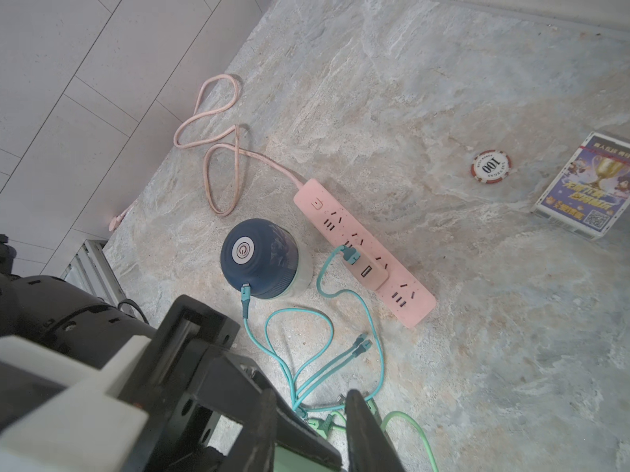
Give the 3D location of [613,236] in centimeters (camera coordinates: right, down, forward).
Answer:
(29.8, 0.1, 27.0)

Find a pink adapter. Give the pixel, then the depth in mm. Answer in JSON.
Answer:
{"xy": [369, 271], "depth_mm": 277}

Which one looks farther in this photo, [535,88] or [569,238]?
[535,88]

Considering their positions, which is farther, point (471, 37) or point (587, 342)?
point (471, 37)

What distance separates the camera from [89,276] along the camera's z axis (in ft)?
1.927

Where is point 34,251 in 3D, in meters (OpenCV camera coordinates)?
(-0.632, 0.032, 0.582)

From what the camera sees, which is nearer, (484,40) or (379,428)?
(379,428)

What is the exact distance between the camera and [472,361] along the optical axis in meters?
0.284

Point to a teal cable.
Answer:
(369,323)

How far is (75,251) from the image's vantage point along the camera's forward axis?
635 millimetres

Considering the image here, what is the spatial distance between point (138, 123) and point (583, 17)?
75.4 centimetres

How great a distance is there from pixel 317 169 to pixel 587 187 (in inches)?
12.46

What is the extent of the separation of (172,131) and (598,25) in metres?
0.742

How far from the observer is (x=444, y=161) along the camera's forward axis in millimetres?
356

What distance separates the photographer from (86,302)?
0.540 ft

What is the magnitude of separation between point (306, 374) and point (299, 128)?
368mm

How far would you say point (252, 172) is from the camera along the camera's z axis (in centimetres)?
48.5

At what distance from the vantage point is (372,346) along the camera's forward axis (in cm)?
32.6

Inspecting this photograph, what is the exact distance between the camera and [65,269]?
641 mm
